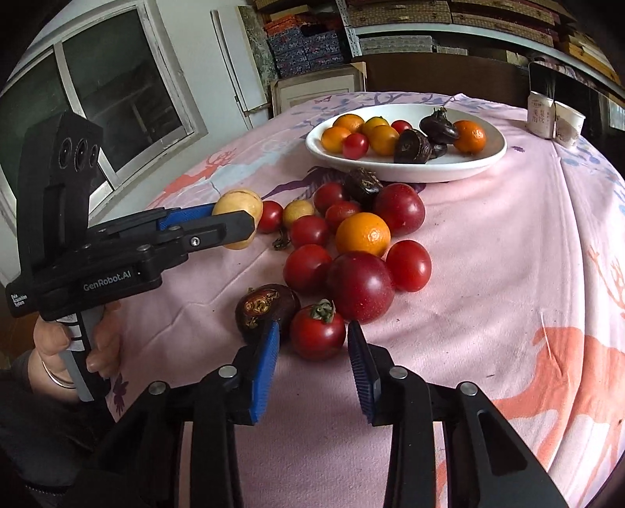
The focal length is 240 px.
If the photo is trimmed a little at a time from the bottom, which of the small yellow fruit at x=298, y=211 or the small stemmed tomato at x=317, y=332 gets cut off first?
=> the small stemmed tomato
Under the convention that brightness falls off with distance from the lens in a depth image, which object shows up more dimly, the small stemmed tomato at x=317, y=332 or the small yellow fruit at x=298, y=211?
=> the small yellow fruit
